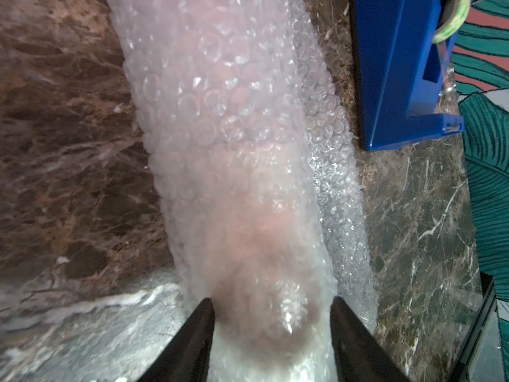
Query: Determine the left-right offset of the bubble wrap at (235,150) from the fingertips. Give it in centimetres. Just the number. Count right as positive.
Result: -1.5
Query: From the tips of the fingers, how far forward along the approach axis is the bubble wrap at (235,150) in centimetres? Just the number.
Result: 2.6
Query: How much up or down, in gripper terms, separates the jaws' aim from the bubble wrap at (235,150) in centimetres? Just the number. Positive means up.
Result: +6.0
